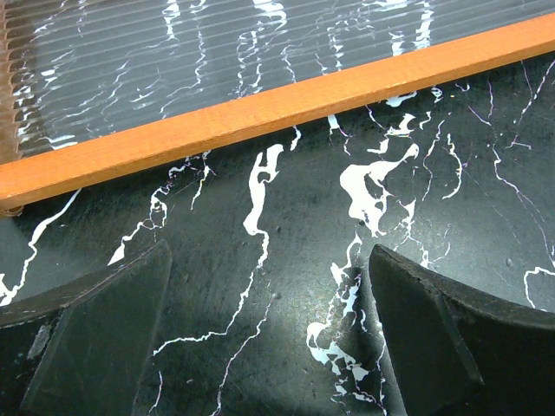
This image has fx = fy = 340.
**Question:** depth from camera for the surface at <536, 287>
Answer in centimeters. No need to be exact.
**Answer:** Estimated at 16 cm.

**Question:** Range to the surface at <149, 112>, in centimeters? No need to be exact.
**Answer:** Roughly 19 cm from the viewpoint.

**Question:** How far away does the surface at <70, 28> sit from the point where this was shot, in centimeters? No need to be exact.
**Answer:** Estimated at 21 cm.

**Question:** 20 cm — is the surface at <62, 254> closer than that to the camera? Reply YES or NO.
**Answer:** YES

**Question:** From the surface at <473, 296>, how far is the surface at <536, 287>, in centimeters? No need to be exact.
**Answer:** Roughly 10 cm.

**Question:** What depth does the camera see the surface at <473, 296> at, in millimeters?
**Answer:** The camera is 88 mm from the surface at <473, 296>.

